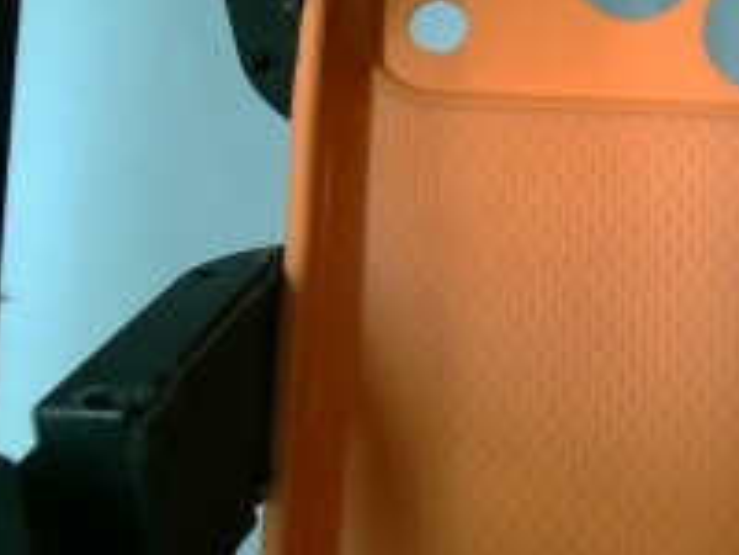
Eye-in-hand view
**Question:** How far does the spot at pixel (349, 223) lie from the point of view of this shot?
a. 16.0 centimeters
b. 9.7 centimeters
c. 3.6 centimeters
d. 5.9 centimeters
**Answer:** b

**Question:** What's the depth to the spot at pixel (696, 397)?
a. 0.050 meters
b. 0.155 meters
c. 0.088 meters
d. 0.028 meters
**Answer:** c

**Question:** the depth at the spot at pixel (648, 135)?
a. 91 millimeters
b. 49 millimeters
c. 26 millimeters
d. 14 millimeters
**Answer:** a

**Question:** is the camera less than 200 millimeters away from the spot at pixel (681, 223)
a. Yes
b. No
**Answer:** a

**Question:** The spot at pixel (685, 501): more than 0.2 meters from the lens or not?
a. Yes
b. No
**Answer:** b

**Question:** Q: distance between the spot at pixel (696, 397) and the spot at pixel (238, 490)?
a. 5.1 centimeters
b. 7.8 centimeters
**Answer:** a

